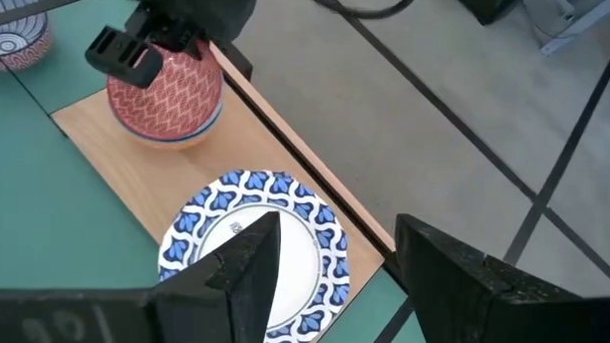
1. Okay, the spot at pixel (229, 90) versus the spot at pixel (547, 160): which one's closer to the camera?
the spot at pixel (229, 90)
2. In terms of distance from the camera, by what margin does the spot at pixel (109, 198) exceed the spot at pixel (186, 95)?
approx. 78 millimetres
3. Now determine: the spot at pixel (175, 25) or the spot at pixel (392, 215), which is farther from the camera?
the spot at pixel (392, 215)
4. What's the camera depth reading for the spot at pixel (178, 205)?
approx. 382 millimetres
